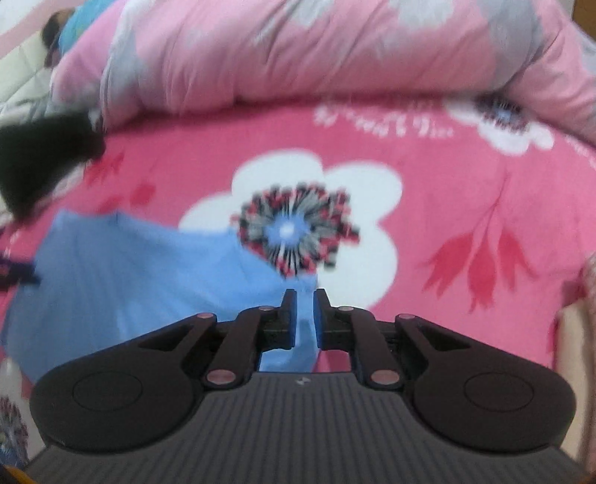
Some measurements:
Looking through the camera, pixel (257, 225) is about 29 centimeters away.
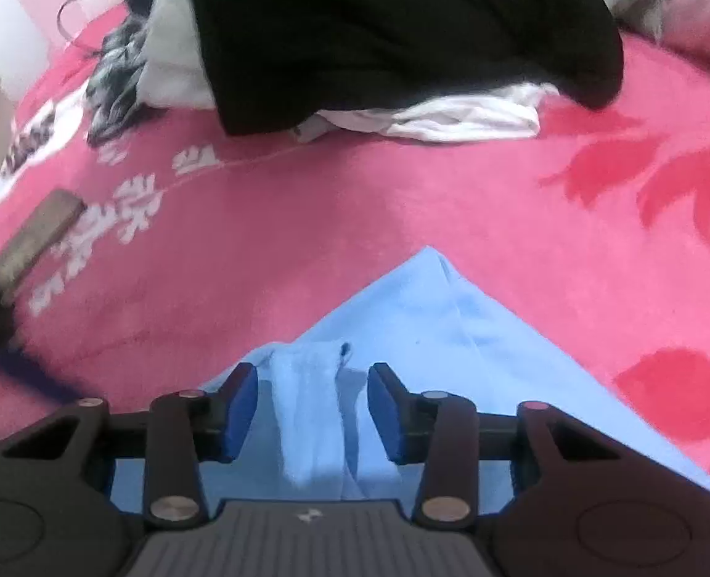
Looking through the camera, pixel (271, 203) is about 27 centimeters away.
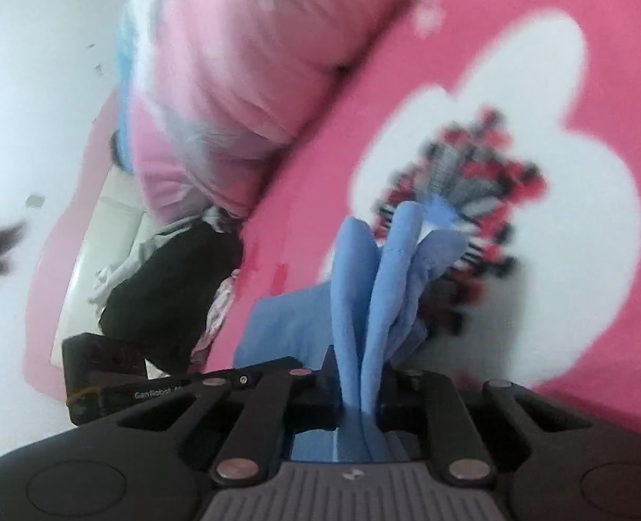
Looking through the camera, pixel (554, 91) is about 16 centimeters away.
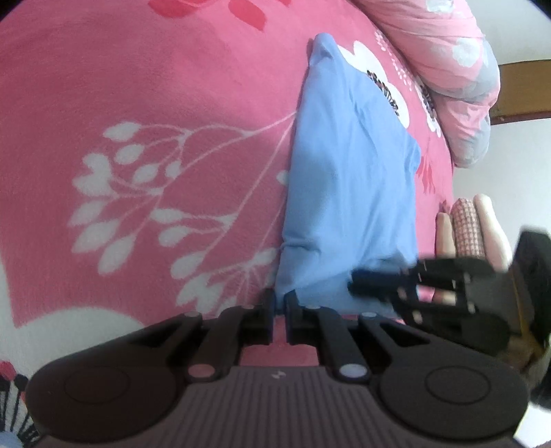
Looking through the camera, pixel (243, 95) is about 17 centimeters away.
